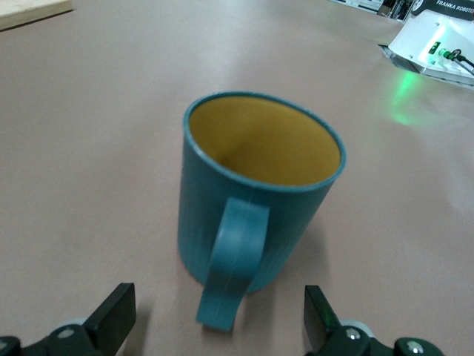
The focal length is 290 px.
### Is the cup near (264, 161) on the gripper's right or left side?
[A] left
[B] right
B

### which way in the cam pic up or down so the jaws face the cup
[A] down
[B] up
B

### Estimate depth: the cup.
[A] 18.8 cm
[B] 61.5 cm
[C] 34.0 cm
[D] 10.4 cm
A

